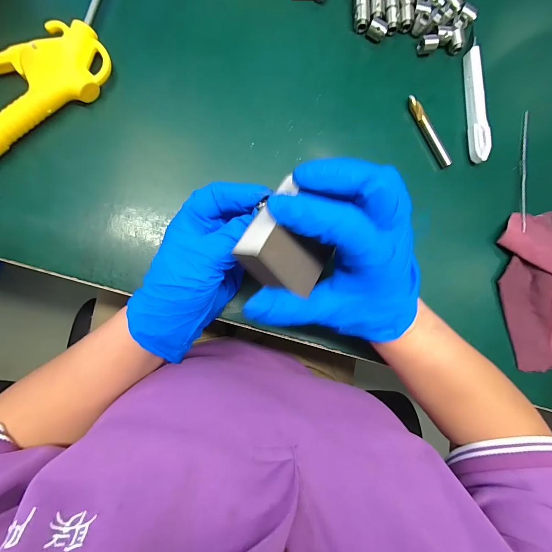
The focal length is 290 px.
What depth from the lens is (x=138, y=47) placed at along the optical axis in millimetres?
268

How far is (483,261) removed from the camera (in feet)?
1.03

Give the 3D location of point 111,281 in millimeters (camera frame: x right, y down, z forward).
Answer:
(-142, 5, 253)

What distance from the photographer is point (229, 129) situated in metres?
0.28

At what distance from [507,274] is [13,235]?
46.6cm

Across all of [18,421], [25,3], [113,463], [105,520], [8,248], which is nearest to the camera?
[105,520]

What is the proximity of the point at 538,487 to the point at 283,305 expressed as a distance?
0.23 meters

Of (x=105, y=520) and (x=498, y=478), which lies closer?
(x=105, y=520)

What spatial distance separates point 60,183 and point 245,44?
22.0 cm

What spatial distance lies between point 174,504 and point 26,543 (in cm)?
6.1

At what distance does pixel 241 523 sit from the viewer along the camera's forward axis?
0.505ft

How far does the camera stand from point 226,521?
153 millimetres

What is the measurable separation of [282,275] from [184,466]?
12.2 cm

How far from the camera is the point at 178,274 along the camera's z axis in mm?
200

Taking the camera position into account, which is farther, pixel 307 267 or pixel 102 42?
pixel 102 42

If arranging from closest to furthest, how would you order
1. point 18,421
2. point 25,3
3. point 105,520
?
1. point 105,520
2. point 18,421
3. point 25,3

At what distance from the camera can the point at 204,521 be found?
0.496 ft

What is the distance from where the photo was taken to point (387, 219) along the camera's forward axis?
0.517 ft

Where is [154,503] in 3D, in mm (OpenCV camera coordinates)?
(-62, 116, 149)

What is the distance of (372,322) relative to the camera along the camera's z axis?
0.19 m

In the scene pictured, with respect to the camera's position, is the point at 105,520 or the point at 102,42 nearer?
the point at 105,520

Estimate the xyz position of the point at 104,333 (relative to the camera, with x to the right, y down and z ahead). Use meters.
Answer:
(-0.127, 0.043, 0.216)

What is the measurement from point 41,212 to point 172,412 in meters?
0.20
